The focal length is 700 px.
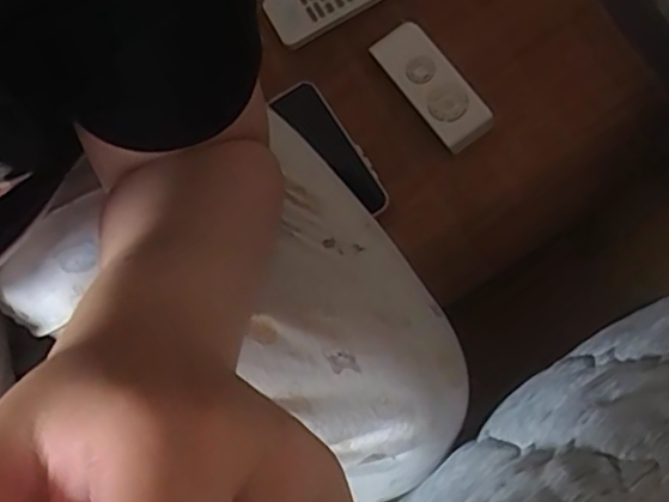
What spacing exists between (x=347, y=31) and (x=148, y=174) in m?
0.362

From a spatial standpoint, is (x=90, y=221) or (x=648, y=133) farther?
(x=648, y=133)

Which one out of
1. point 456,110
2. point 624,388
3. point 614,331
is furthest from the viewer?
point 456,110

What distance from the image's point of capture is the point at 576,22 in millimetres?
630

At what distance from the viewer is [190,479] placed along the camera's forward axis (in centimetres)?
13.2

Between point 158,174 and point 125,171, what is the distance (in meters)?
0.051

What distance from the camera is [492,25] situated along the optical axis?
647 millimetres

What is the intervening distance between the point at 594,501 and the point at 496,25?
0.507m

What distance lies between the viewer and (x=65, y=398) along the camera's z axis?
155 mm

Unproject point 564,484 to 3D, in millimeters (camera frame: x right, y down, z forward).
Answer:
(83, 85, 253)

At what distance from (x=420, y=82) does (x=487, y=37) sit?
8.7 cm

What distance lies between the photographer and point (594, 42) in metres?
0.623

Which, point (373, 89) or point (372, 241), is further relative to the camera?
point (373, 89)

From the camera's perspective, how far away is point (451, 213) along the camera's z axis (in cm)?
62.0

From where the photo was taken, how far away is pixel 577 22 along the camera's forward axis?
2.065 ft

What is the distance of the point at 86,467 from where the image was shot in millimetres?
139

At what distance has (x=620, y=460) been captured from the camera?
9.76 inches

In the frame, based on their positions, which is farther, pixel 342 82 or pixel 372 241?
pixel 342 82

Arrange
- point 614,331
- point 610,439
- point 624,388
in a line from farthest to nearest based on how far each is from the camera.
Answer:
point 614,331, point 624,388, point 610,439

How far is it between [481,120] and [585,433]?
36.5cm

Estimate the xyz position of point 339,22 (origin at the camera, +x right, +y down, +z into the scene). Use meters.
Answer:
(0.005, -0.211, 0.644)

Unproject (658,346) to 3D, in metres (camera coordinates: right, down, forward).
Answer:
(0.152, 0.045, 0.324)

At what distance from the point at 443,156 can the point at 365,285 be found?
224 millimetres
